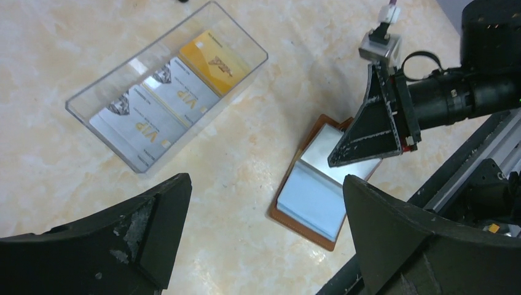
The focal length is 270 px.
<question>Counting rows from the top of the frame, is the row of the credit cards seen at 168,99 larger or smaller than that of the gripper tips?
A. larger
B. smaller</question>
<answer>B.</answer>
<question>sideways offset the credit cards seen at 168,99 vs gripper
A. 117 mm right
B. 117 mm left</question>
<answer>B.</answer>
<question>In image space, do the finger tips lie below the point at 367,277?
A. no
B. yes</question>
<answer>A.</answer>
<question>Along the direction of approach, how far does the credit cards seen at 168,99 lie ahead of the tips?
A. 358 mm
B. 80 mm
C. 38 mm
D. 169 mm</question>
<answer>D.</answer>
